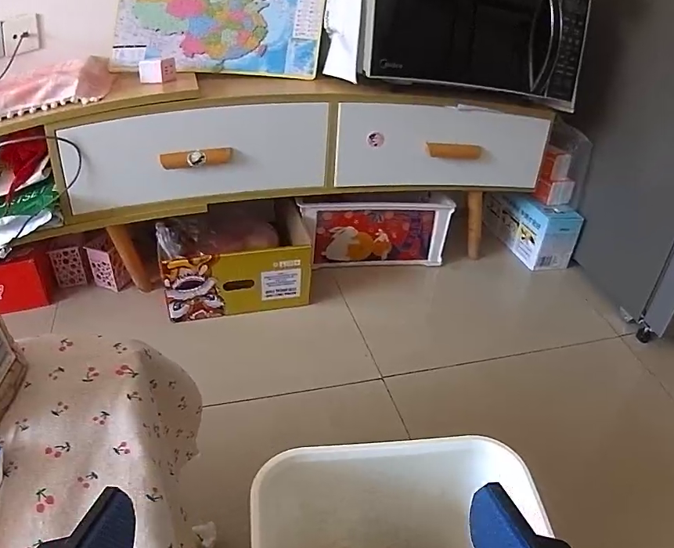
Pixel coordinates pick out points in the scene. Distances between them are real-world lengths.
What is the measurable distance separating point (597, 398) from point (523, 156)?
1.729 ft

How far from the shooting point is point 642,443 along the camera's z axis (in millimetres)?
714

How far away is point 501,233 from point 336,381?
2.311ft

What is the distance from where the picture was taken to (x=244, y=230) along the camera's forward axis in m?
1.02

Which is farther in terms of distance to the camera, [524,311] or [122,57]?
[524,311]

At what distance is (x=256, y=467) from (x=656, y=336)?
0.96 metres

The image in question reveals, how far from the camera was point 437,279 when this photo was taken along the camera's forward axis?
1.08m

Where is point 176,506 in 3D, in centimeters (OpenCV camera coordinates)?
(-10.9, 15.6, 28.7)

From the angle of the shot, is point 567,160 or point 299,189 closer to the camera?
point 299,189

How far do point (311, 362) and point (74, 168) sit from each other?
0.54 m

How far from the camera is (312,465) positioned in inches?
14.02

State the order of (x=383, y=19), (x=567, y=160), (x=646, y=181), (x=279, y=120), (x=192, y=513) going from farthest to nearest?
1. (x=567, y=160)
2. (x=646, y=181)
3. (x=279, y=120)
4. (x=383, y=19)
5. (x=192, y=513)

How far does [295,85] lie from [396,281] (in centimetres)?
46.5

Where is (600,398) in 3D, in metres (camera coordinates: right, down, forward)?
(0.509, 0.214, 0.802)

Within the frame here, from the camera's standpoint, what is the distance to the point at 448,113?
2.919ft

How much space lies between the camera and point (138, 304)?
3.023ft

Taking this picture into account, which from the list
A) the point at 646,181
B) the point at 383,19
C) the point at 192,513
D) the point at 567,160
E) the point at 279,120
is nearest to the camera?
the point at 192,513

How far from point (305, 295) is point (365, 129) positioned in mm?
338

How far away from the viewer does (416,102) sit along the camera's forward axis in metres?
0.86

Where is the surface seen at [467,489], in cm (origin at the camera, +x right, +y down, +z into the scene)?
(12.3, 19.1, 39.6)

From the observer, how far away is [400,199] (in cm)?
103.3

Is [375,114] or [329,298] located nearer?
[375,114]

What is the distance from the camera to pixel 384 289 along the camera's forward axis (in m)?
1.02
